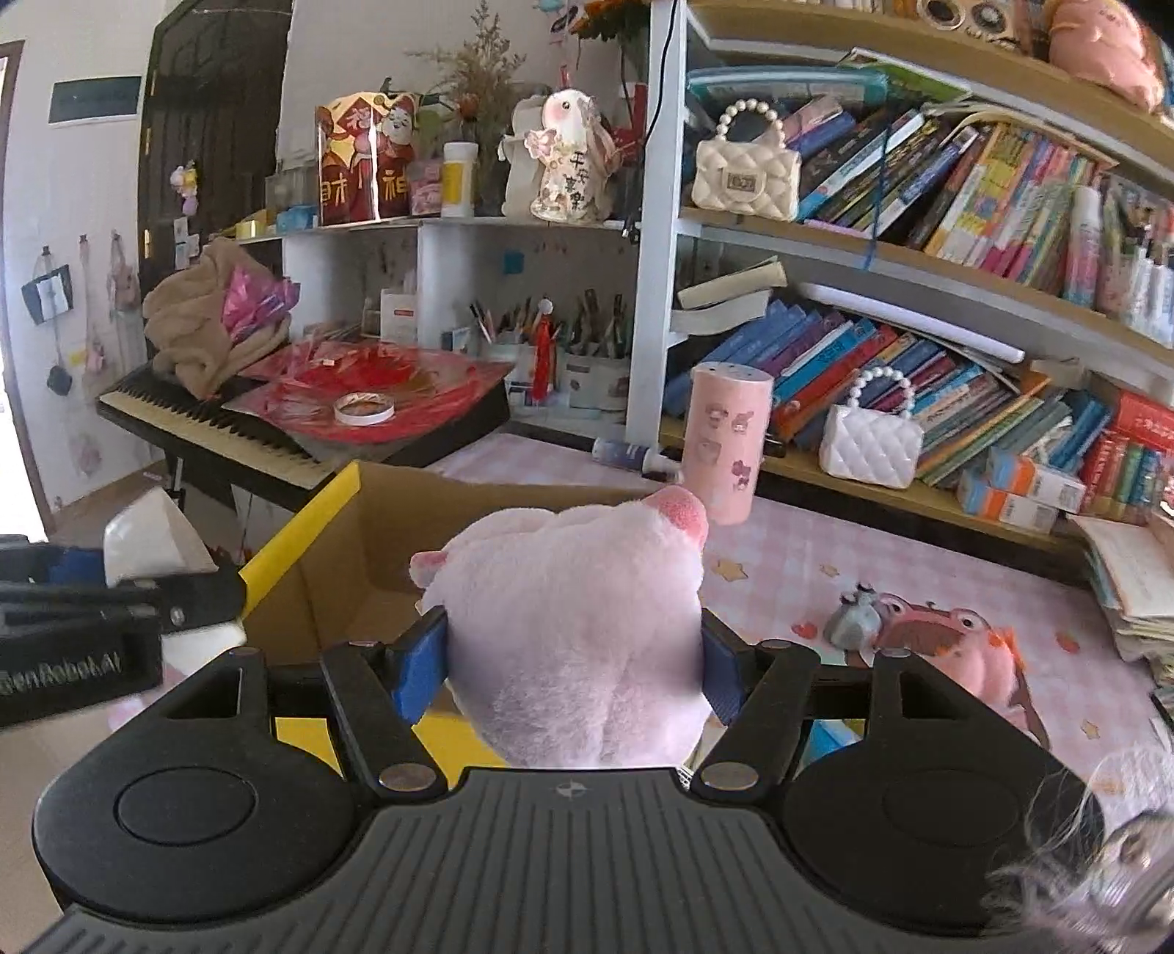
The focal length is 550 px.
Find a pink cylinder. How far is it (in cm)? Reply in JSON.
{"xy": [726, 444], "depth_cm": 54.4}
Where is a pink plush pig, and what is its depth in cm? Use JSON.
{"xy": [579, 624], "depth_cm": 11.2}
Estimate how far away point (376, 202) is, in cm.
81.9
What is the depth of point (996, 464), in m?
0.54
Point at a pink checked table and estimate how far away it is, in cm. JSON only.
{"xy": [799, 573], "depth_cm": 50.8}
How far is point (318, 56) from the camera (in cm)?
100.9
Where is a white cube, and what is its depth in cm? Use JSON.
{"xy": [150, 539], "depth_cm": 14.1}
